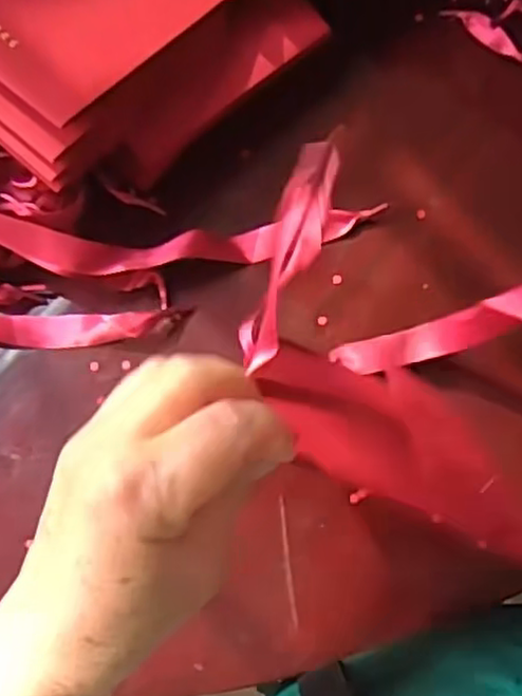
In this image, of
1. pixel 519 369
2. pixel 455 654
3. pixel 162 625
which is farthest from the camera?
pixel 519 369

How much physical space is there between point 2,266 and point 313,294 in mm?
193

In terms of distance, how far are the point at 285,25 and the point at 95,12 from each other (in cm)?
11.3

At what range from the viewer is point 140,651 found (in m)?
0.229

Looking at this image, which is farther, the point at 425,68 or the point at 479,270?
the point at 425,68

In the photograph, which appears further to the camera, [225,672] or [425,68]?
[425,68]

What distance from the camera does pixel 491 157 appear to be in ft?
1.743

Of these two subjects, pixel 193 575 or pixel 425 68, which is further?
pixel 425 68

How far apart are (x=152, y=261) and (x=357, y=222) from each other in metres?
0.129

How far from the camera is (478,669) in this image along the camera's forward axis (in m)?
0.313

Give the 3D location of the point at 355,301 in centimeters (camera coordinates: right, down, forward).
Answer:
(6.0, -2.8, 45.5)

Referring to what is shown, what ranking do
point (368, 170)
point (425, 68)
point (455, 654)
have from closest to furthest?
point (455, 654) → point (368, 170) → point (425, 68)

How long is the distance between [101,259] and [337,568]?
0.766 feet

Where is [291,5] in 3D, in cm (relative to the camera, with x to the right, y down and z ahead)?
(2.0, -20.6, 47.3)

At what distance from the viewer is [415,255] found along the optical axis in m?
0.455

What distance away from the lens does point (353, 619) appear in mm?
400

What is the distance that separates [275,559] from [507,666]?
0.147m

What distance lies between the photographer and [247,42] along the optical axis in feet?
1.542

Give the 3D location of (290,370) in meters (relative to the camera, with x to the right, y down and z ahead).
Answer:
(0.014, 0.011, 0.344)

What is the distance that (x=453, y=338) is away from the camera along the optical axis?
0.402m

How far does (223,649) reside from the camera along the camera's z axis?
39.7 cm

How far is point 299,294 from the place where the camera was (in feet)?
1.493

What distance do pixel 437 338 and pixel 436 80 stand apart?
0.733 ft
